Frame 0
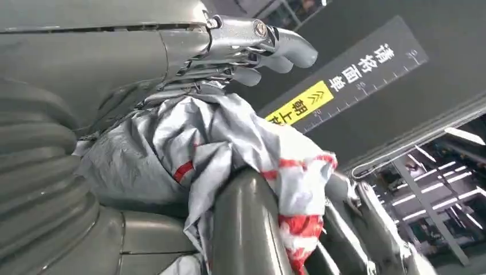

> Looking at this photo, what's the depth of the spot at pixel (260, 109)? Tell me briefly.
28.8 cm or so.
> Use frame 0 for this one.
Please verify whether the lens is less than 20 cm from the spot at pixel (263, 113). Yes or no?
No.
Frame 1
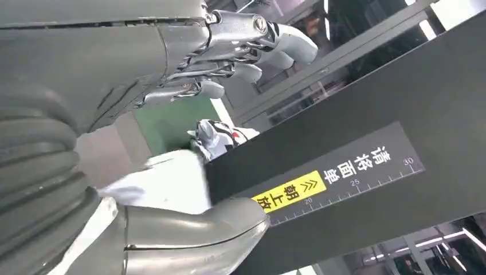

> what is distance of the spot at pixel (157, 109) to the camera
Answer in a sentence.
The spot at pixel (157, 109) sits about 46.1 cm away.
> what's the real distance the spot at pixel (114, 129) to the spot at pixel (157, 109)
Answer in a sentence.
That's roughly 12.8 cm.
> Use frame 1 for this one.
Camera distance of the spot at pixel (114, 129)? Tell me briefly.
Somewhere near 34.0 cm.
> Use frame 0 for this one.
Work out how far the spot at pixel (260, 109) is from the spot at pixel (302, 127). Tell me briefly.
Just about 5.1 cm.
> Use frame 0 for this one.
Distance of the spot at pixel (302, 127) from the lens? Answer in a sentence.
The camera is 27.4 cm from the spot at pixel (302, 127).
